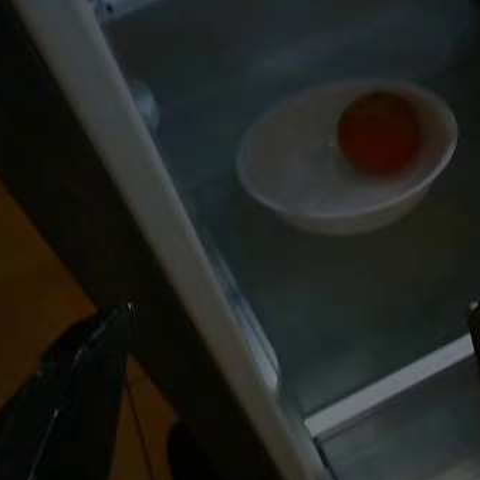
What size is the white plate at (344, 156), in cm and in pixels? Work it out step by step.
Real size ≈ 15.3 cm
Opposite edges: (237, 156), (450, 156)
Size in the image = 450 - 237 = 213 px
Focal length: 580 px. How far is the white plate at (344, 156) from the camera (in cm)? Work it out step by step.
Depth = focal length × real size / size in the image = 580 × 15.3 / 213 = 41.7 cm
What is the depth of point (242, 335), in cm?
22.0
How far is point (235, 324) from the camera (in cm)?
21.5
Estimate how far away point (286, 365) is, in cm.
39.2
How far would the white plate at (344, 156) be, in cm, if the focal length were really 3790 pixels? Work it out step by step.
Depth = focal length × real size / size in the image = 3790 × 15.3 / 213 = 272.2 cm
